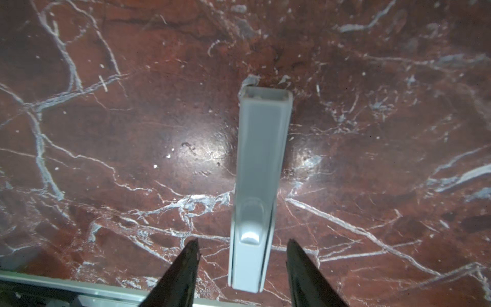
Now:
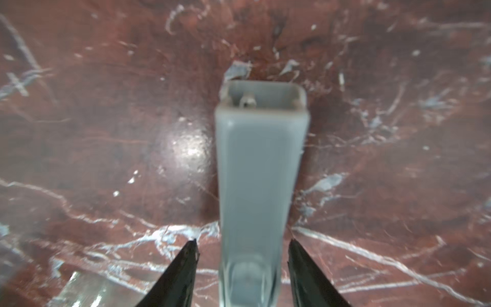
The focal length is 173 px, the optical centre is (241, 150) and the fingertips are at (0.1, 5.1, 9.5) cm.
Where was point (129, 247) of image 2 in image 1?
[157, 213]
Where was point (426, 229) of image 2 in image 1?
[386, 202]
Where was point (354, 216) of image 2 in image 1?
[331, 190]
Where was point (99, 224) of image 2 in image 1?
[137, 192]
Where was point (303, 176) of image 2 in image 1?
[293, 156]
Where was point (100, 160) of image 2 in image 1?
[148, 139]
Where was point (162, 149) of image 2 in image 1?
[194, 132]
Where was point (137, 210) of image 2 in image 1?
[169, 181]
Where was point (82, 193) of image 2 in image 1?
[130, 165]
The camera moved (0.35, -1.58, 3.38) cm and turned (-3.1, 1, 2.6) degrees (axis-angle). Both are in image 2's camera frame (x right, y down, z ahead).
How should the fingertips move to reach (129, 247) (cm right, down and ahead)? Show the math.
In image 1: (157, 213)
Lens distortion: small
Corrected for the turn = (157, 213) rotated by (3.1, -1, -2.6) degrees = (158, 207)
Shift in y = 207 − 247 = -40 px
Pixels from centre = 207 − 150 = 57 px
Depth = (focal length × move down − pixels from centre × move ahead) / shift = (173 × (-1.58) − 57 × 3.38) / (-40) = (-273.34 − 192.66) / (-40) = -466 / (-40) = 11.7 cm
Right of the camera ≈ -7.6 cm
Down from the camera ≈ 6.1 cm
From the fingertips = (right, down, depth) − fingertips = (-7.6, 6.1, 11.7) − (0.1, 5.1, 9.5) = (-7.7, 1.0, 2.2) cm
Is that point where the fingertips would close? no
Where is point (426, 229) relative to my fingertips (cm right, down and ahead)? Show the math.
In image 1: (386, 202)
Lens distortion: small
Corrected for the turn = (386, 202) rotated by (3.1, -1, -2.6) degrees = (381, 185)
Shift in x = 381 − 426 = -45 px
Pixels from centre = 381 − 241 = 140 px
Depth = (focal length × move right − pixels from centre × move ahead) / shift = (173 × 0.35 − 140 × 3.38) / (-45) = (60.55 − 473.2) / (-45) = -412.65 / (-45) = 9.2 cm
Right of the camera ≈ 9.8 cm
Down from the camera ≈ 3.9 cm
From the fingertips = (right, down, depth) − fingertips = (9.8, 3.9, 9.2) − (0.1, 5.1, 9.5) = (9.7, -1.2, -0.3) cm
Is that point where the fingertips would close? no
